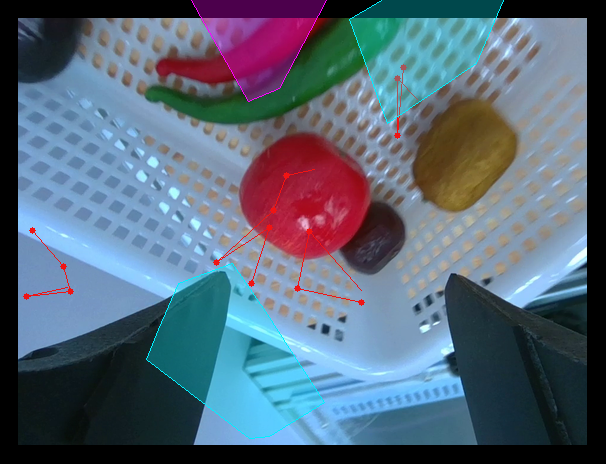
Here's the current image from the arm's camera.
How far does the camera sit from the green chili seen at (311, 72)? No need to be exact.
Approximately 8 in.
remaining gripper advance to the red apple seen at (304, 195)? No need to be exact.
Approximately 3 in.
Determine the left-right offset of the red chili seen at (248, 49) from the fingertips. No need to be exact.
Left: 2 in.
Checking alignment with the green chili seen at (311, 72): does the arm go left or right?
Left.
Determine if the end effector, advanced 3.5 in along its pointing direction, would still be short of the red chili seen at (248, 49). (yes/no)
Yes.
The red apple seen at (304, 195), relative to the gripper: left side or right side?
Left.
